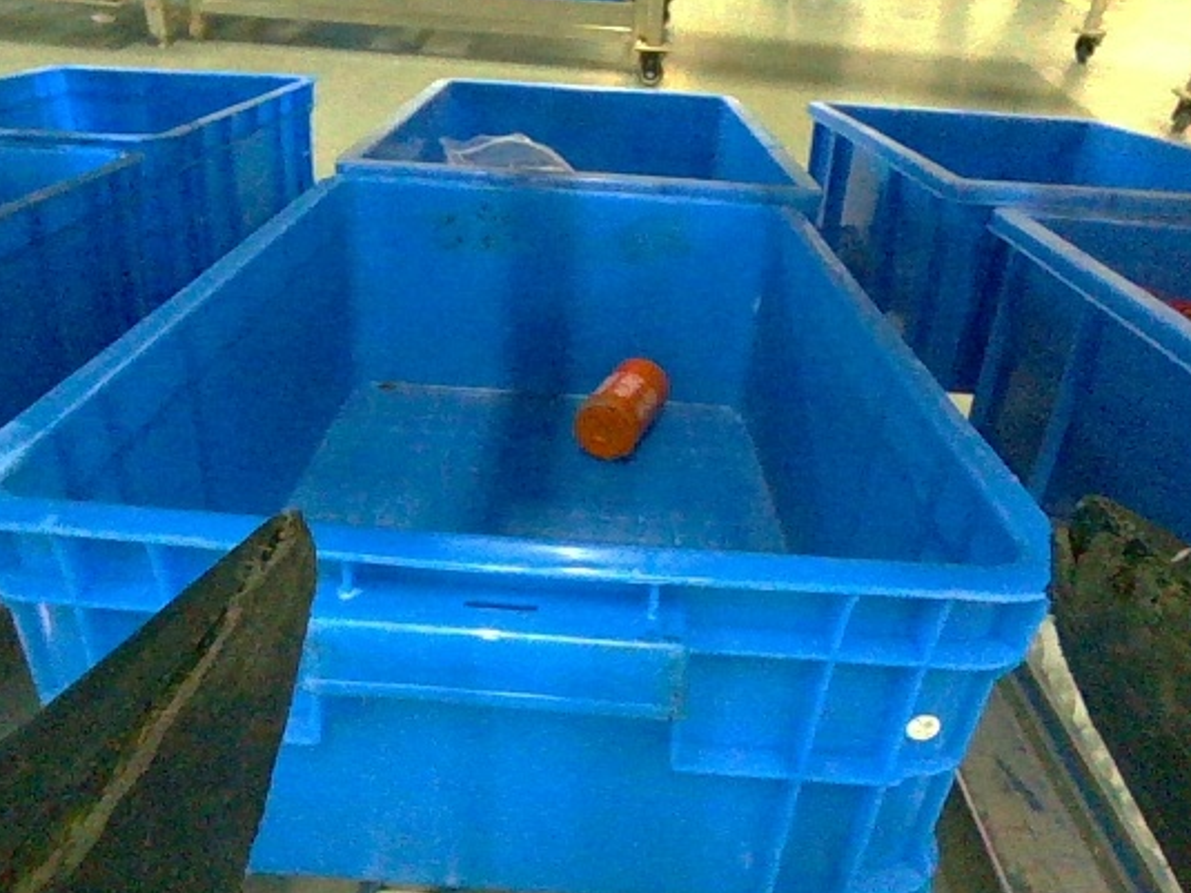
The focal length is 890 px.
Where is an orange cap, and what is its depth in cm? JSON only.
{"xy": [619, 410], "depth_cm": 58.7}
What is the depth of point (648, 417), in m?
0.62
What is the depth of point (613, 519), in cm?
54.9
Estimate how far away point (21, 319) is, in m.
0.54
